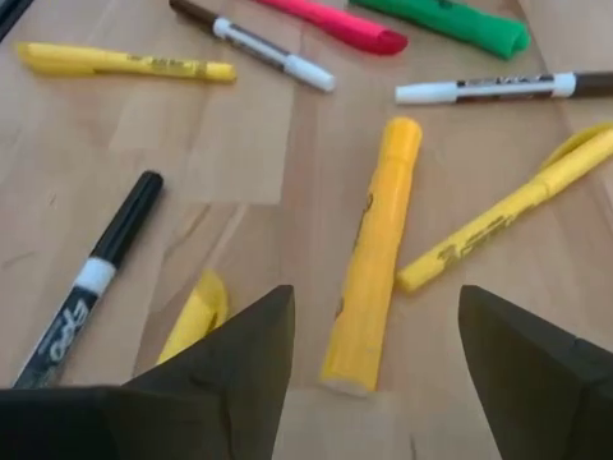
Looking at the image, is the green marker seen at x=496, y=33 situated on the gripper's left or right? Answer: Looks like right.
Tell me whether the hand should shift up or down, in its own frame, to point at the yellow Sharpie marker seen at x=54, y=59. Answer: It's up in the gripper's frame.
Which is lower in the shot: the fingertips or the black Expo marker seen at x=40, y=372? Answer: The black Expo marker seen at x=40, y=372 is lower in the shot.
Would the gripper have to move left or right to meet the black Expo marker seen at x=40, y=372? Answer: Left for the black Expo marker seen at x=40, y=372.
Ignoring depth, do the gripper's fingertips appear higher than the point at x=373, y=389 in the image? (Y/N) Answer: Y.
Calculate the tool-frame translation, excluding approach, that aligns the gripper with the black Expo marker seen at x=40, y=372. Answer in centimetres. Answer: Move the gripper 11.2 centimetres to the left and 3.8 centimetres down.
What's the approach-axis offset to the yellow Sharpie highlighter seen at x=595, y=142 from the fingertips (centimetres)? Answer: Close to 9.0 centimetres.
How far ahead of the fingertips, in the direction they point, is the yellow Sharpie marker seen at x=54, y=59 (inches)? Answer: Still 6.3 inches.
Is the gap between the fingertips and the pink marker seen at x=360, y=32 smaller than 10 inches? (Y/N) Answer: Y
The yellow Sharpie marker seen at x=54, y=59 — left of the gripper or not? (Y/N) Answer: Y
